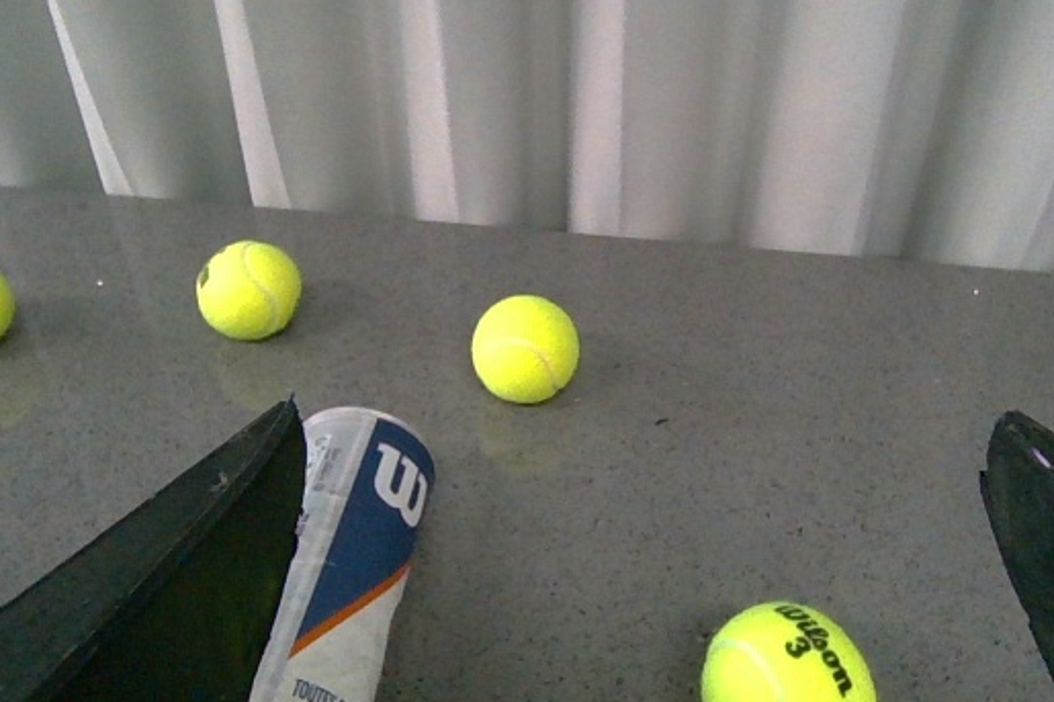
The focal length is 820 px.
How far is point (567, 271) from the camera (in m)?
0.66
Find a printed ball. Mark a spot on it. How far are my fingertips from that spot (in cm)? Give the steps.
Where the fingertips would meet: at (630, 430), depth ≈ 10.0 cm
Printed ball: at (793, 668), depth ≈ 30.8 cm
Forward = object depth - fingertip depth = 30.8 - 10.0 = 20.8 cm
Right of the fingertips ≈ 7.8 cm
Down from the fingertips ≈ 13.8 cm
Straight-line distance = √(forward² + right² + down²) = √(20.8² + 7.8² + 13.8²) = 26.2 cm
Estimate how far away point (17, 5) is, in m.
0.69
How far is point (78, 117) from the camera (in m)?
0.74
